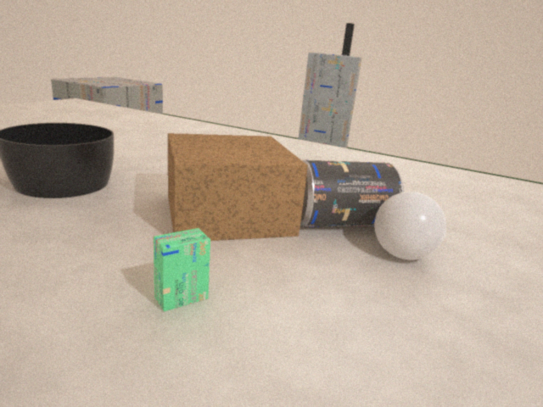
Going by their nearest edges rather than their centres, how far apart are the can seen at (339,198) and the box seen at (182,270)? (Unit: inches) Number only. 5.6
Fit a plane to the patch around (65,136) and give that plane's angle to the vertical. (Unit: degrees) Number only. 4
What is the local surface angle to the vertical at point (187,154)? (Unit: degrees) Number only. 90
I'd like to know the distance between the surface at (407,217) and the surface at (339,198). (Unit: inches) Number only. 2.9
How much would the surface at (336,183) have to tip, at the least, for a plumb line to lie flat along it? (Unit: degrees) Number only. 37
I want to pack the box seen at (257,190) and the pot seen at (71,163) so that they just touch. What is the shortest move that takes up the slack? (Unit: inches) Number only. 2.9
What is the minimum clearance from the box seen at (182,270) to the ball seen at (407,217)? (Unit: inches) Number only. 6.9
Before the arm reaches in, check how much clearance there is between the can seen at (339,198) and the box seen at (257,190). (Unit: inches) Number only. 0.2
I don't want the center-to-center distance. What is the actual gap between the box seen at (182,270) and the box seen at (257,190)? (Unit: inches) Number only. 3.0
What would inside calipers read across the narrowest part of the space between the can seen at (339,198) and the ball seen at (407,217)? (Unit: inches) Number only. 0.3
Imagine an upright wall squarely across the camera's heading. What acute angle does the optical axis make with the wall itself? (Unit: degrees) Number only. 69
